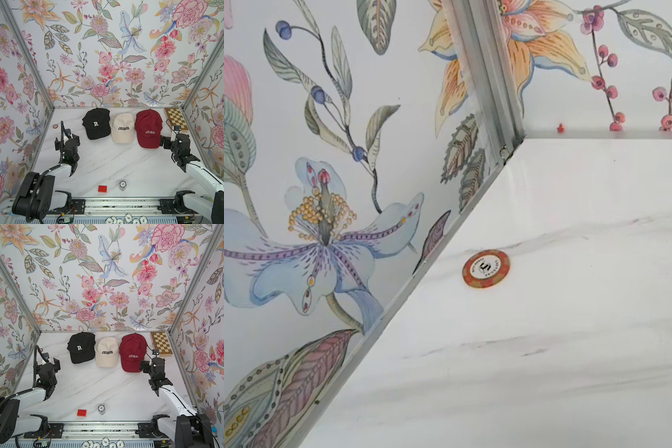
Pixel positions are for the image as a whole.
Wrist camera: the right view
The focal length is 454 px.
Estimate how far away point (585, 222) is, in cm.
38.1
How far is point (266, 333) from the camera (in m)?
0.340
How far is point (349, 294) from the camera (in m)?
0.403
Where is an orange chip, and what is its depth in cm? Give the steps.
Position in the image: (486, 269)
Endpoints: (463, 280), (508, 258)
Apparent size = √((508 − 463)² + (280 − 258)²) = 50 px
True size ≈ 4.0 cm
Distance from the camera = focal length × true size / apparent size = 454 × 4.0 / 50 = 36.3 cm
